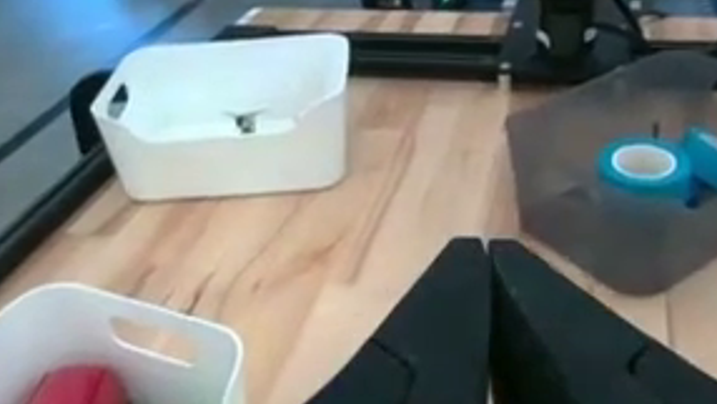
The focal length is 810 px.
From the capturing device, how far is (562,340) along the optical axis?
7.5cm

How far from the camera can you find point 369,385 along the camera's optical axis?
68 mm

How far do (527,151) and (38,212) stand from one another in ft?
1.213

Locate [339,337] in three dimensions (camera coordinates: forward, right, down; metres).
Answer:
(0.506, -0.010, 0.081)

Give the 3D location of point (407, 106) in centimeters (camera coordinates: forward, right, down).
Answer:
(76.1, 4.7, -9.0)

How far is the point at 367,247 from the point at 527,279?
0.491 meters

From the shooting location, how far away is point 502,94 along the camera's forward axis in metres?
0.763

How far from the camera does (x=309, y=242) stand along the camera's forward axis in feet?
1.949

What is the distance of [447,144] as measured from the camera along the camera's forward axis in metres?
0.693

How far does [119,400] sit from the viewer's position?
43.7 cm

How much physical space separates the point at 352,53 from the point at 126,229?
12.55 inches

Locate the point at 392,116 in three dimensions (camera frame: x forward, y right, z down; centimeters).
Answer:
(74.9, 3.2, -8.0)

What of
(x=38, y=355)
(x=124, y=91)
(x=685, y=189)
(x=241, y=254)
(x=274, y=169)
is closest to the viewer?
(x=38, y=355)

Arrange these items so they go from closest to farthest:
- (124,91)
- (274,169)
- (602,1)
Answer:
(274,169) → (124,91) → (602,1)

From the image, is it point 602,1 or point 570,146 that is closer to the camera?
point 570,146

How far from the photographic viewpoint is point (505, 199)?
0.613 metres

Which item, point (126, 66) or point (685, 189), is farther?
point (126, 66)

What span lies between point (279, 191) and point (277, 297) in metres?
0.130

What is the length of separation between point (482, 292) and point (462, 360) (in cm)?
1.7

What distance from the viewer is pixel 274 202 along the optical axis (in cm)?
64.5

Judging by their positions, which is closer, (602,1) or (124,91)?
(124,91)

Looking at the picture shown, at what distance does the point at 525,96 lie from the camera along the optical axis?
759 mm

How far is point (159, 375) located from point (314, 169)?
0.244 metres
